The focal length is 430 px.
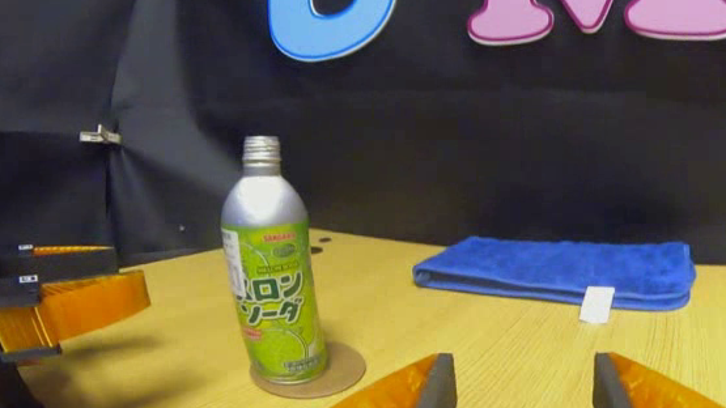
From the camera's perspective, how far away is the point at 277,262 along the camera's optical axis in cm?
28.6

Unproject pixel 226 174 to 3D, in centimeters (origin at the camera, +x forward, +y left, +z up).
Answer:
(97.3, 33.5, 7.2)

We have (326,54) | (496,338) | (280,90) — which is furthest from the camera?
(280,90)

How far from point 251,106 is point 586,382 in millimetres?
847

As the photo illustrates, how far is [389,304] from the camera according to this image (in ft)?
1.64

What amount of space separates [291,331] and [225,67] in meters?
0.80

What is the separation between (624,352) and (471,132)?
44.7 centimetres

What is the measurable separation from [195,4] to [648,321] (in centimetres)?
118.0

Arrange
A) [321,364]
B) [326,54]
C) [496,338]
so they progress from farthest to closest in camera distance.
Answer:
[326,54] > [496,338] > [321,364]

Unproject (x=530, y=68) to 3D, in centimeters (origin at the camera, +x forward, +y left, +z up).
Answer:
(53.9, -23.1, 22.5)

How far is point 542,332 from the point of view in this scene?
0.37m

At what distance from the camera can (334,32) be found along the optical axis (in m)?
0.70

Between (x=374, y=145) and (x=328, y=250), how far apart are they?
0.23 m

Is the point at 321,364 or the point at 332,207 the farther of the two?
the point at 332,207

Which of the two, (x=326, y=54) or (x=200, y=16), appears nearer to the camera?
(x=326, y=54)

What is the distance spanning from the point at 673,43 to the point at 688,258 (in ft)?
1.16

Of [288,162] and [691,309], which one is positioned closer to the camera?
[691,309]

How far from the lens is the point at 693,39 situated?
37.4cm

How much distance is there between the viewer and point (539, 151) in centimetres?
57.9

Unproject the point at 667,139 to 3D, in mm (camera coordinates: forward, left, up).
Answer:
(451, -408, 101)

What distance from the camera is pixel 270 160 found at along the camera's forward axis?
295 mm

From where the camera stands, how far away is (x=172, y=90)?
88.5 cm

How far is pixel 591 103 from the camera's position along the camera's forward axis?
19.82 inches
